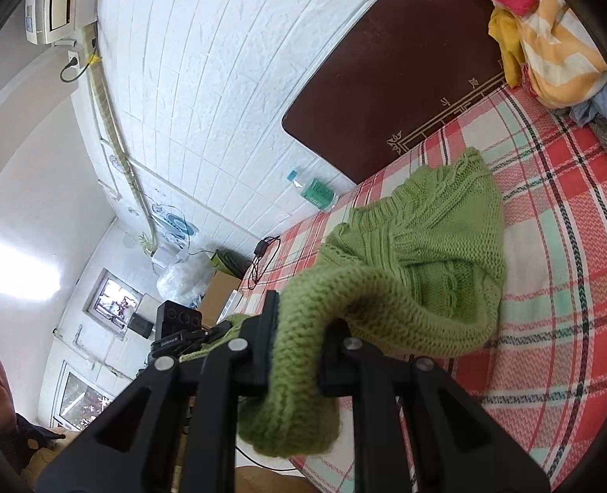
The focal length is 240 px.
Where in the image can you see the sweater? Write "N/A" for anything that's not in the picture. <439, 242>
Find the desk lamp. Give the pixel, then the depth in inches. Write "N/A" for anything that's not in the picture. N/A
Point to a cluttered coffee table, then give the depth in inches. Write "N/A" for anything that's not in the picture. N/A
